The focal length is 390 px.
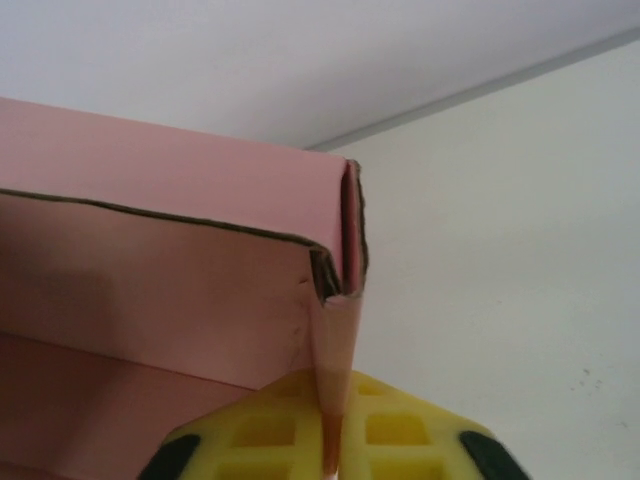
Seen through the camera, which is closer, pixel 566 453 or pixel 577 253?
pixel 566 453

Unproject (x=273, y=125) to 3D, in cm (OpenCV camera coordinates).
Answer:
(-5.0, -11.7, 39.9)

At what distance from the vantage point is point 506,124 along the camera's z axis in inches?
14.00

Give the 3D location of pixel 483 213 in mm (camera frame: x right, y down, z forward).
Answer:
(131, -21, 317)

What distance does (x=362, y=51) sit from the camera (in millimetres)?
343

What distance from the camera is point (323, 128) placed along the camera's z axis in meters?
0.407

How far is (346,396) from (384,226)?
0.914ft

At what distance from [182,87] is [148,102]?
0.123 ft

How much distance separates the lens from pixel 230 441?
0.211ft

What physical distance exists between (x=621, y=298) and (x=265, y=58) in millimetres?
326

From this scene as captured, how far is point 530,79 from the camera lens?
37.2 cm

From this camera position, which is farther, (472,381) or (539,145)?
(539,145)

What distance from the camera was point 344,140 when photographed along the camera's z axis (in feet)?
1.375

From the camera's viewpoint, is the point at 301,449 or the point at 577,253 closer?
the point at 301,449

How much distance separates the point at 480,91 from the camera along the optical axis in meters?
0.386

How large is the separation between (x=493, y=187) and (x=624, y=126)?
4.38 inches

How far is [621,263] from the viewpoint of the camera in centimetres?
26.0

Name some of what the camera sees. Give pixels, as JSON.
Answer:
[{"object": "paper box", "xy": [150, 250]}]
